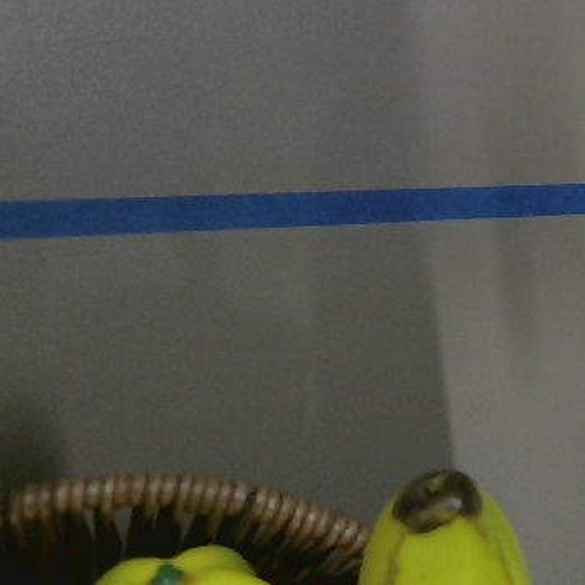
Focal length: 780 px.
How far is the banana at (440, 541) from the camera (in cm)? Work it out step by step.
Physical span ~ 2.7 cm
Edges: (368, 541), (518, 541)
Span in pixels = 518 - 368 = 150 px
Distance from the camera = focal length * physical span / span in pixels = 780 * 2.7 / 150 = 14.0 cm
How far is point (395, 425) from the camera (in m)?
0.23
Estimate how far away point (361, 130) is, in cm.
23.8
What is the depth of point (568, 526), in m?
0.24
